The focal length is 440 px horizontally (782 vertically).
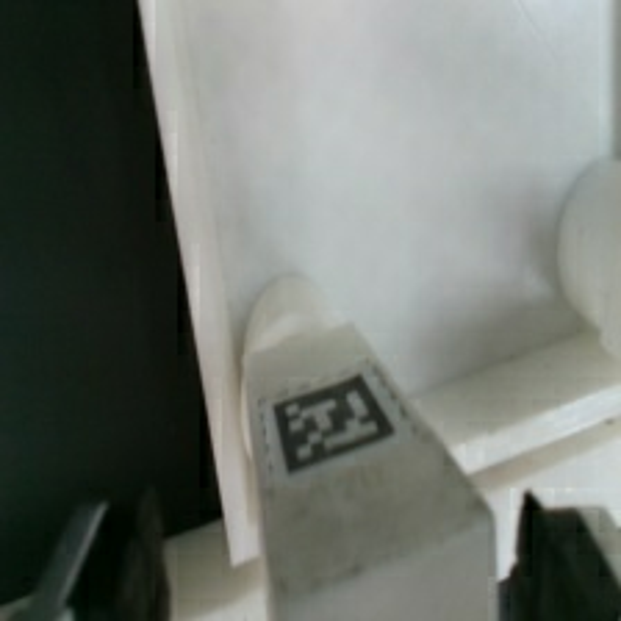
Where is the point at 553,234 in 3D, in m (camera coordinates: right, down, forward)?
(0.086, -0.015, 0.159)

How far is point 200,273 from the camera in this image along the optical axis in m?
0.122

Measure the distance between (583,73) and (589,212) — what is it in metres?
0.027

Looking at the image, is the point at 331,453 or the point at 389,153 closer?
the point at 331,453

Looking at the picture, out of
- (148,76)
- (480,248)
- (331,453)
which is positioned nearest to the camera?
(331,453)

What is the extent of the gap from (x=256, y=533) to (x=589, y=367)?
0.117m

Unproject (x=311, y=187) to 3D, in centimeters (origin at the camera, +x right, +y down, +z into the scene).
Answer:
(-0.1, -2.3, 14.8)

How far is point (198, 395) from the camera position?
0.156m

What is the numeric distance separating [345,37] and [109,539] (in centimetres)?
10.6

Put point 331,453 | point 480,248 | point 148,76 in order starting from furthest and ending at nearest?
point 480,248 > point 148,76 > point 331,453

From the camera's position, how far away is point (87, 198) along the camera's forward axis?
0.462 feet

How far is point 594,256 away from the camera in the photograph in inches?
5.67

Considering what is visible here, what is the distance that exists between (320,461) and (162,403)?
0.092m

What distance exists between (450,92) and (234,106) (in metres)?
0.072

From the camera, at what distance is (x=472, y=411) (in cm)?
14.9

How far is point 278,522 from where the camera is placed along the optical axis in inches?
2.84

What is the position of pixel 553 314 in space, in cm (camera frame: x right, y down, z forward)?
(8.9, 0.2, 16.4)

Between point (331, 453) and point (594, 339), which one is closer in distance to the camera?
point (331, 453)

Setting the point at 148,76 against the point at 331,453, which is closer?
the point at 331,453

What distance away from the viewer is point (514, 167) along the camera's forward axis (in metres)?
0.154

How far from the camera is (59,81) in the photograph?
13.4 centimetres

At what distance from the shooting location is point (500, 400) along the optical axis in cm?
15.0

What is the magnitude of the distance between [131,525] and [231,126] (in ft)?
0.275
